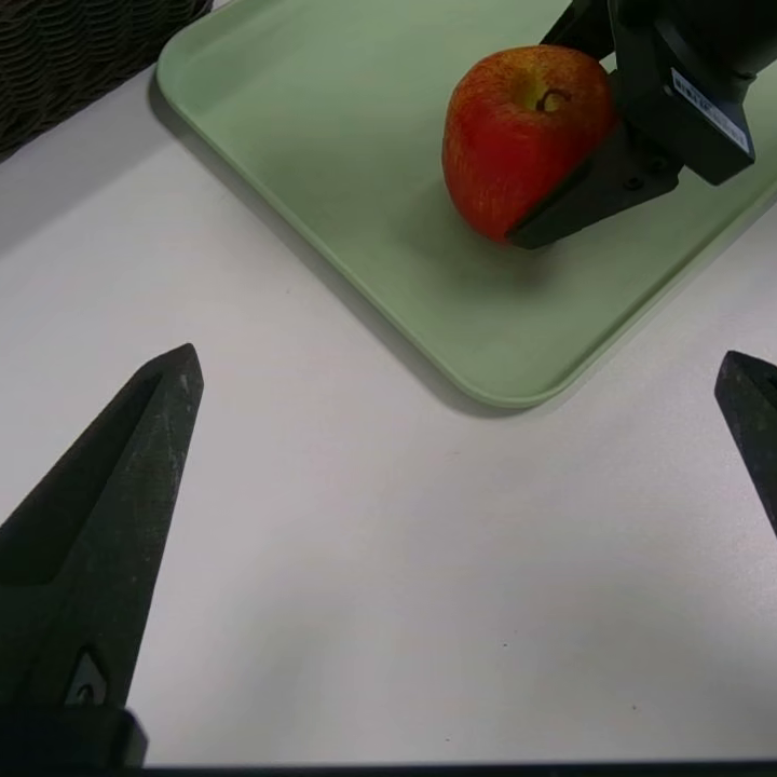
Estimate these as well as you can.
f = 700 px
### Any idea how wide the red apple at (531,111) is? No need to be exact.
It measures about 8 cm.

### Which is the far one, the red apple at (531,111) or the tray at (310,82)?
the tray

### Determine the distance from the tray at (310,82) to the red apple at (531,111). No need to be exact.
14 cm or so.

